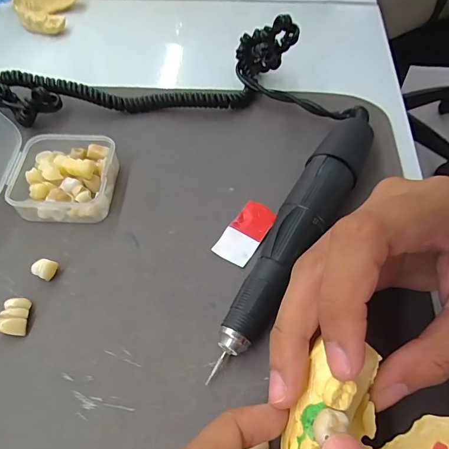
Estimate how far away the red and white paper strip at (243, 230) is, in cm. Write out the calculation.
Endpoints: (265, 205), (226, 261)
Real size ≈ 3.8 cm
Apparent size = sqrt((265 - 226)^2 + (261 - 205)^2) = 68 px
Focal length ≈ 370 px
Distance from the camera = focal length * real size / apparent size = 370 * 3.8 / 68 = 20.7 cm
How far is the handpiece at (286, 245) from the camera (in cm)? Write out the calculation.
Endpoints: (362, 117), (207, 384)
Real size ≈ 16.0 cm
Apparent size = sqrt((362 - 207)^2 + (384 - 117)^2) = 309 px
Distance from the camera = focal length * real size / apparent size = 370 * 16.0 / 309 = 19.2 cm
